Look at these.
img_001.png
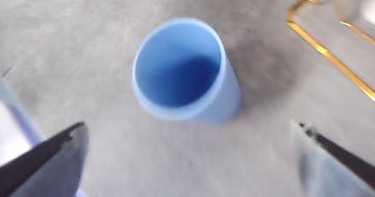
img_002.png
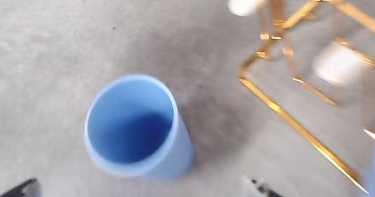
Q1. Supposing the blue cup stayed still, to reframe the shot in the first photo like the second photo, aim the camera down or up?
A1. Up

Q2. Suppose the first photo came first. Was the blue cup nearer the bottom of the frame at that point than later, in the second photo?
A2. No

